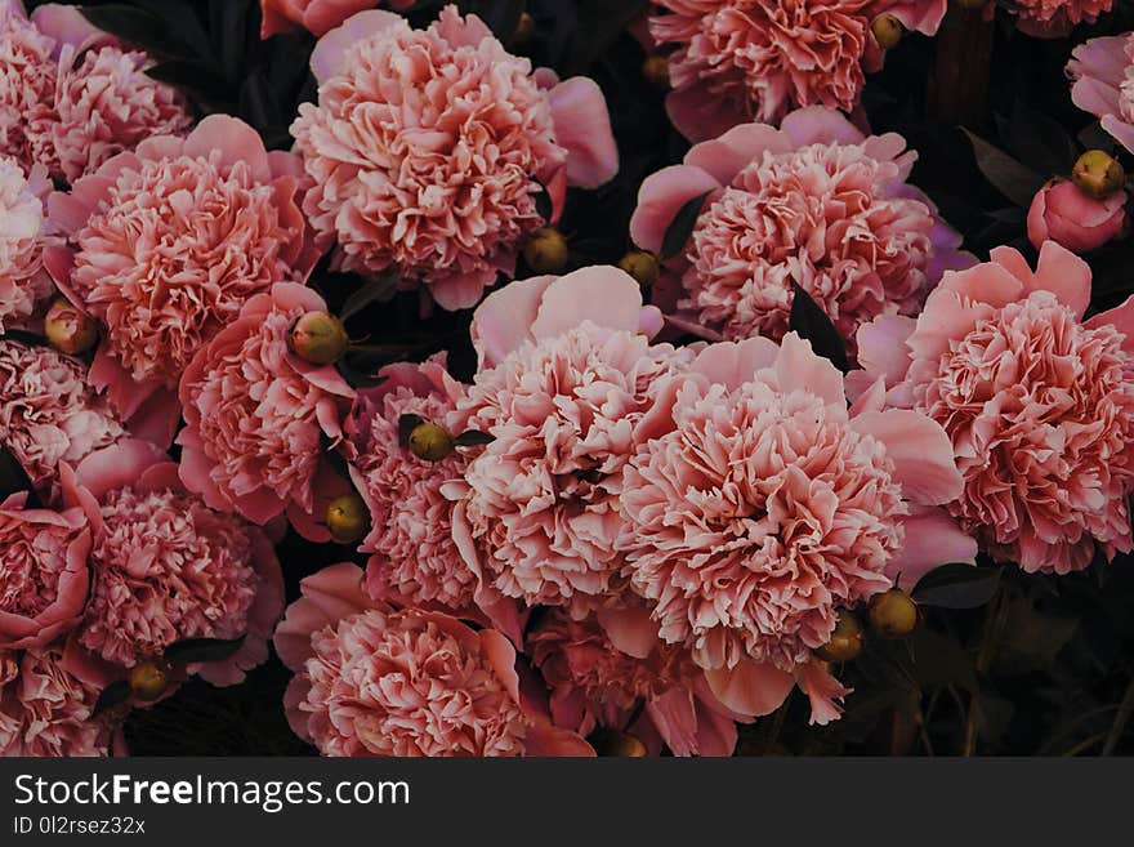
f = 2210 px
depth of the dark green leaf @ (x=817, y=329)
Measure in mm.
Approximately 751 mm.
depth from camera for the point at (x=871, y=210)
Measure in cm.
The depth is 76.6 cm.
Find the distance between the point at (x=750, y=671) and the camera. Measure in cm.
72.6 cm or so.
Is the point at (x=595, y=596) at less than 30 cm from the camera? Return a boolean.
false
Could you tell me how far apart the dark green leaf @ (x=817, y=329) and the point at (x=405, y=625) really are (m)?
Around 0.173 m.
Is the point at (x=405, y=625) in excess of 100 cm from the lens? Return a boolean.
false
